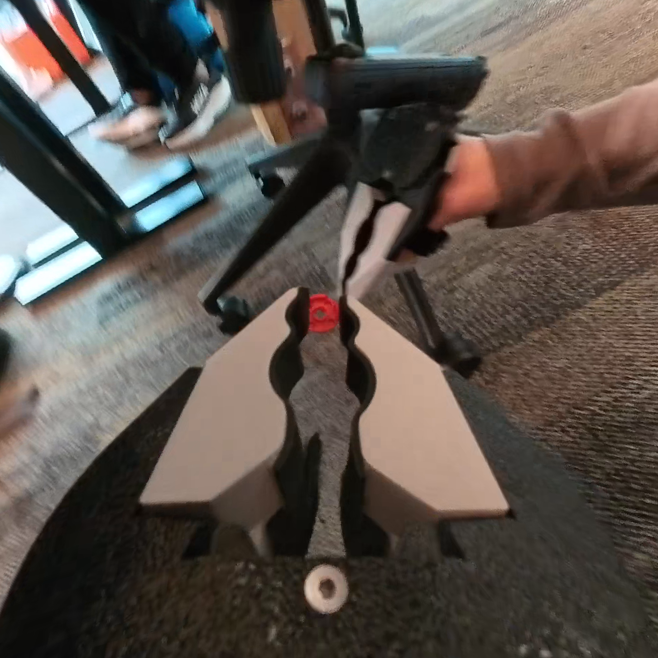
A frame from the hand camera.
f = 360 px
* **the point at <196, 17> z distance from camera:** 124.6 centimetres
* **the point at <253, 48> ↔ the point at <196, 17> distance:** 125.7 centimetres
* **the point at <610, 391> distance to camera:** 43.5 centimetres
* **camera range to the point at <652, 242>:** 52.4 centimetres
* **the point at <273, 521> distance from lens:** 43.0 centimetres
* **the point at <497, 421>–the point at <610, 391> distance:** 46.4 centimetres
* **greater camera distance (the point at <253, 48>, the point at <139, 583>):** the point at <253, 48>
